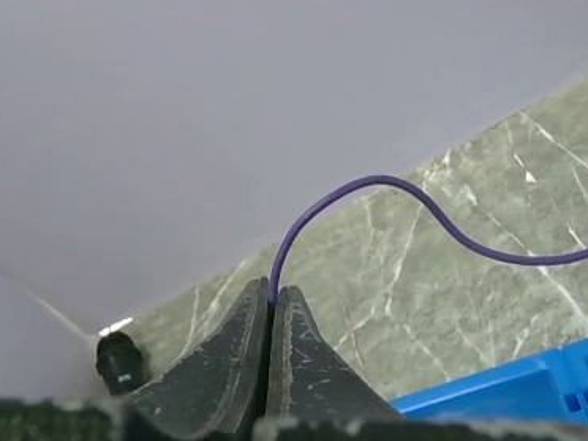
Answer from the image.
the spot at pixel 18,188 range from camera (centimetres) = 62.0
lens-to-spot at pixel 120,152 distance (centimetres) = 61.2
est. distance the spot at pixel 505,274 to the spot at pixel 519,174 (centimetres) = 11.5
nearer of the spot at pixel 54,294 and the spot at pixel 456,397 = spot at pixel 456,397
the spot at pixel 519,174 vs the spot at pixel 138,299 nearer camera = spot at pixel 519,174
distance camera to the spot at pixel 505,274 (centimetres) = 55.7
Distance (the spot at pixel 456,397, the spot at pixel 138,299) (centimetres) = 46.9
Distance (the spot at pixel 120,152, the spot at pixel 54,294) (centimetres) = 22.4
